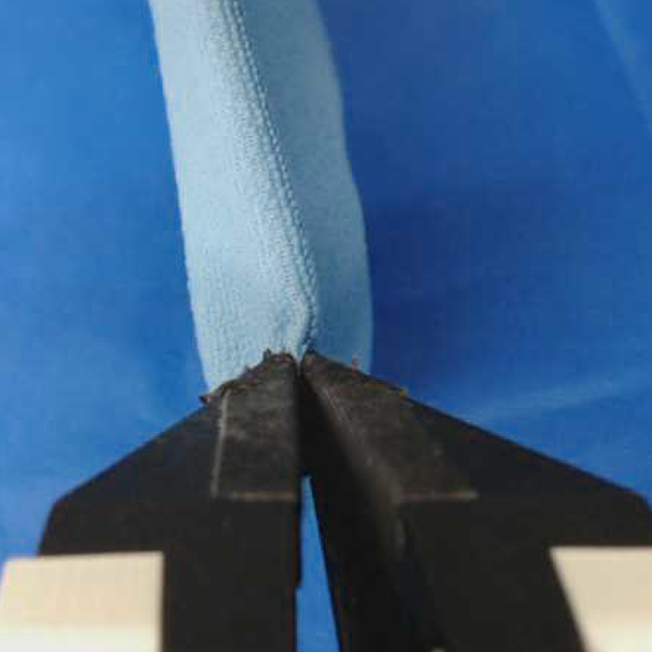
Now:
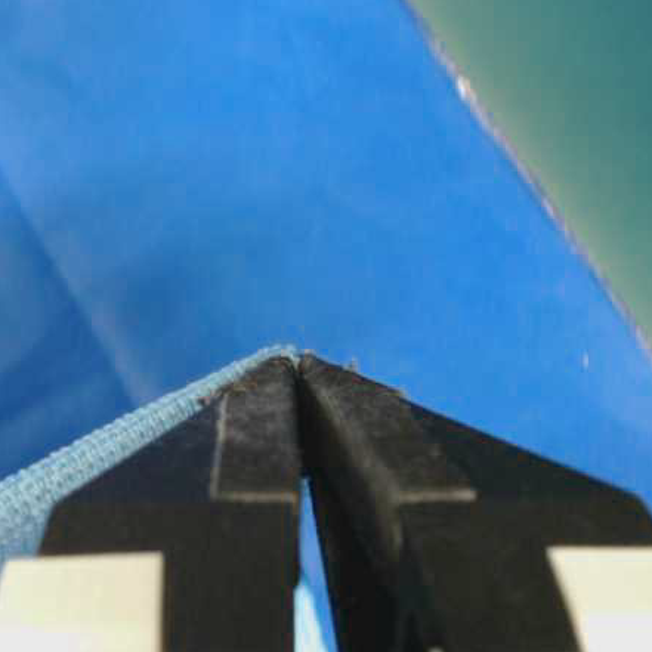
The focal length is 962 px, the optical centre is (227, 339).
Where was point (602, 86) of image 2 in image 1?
out of view
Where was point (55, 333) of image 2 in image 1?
out of view
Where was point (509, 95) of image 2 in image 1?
out of view
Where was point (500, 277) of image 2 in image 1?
out of view
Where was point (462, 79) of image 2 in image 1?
out of view
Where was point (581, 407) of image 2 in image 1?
out of view
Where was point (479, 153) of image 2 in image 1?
out of view
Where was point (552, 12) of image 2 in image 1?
out of view
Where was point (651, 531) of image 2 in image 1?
on the gripper
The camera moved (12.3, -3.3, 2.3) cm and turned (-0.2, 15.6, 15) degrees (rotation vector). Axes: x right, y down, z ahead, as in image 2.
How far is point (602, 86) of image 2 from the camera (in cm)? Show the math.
In image 1: out of view, so can't triangulate
Estimated depth: about 36.3 cm
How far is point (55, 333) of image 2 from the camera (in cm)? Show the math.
In image 1: out of view, so can't triangulate
Estimated depth: about 32.3 cm
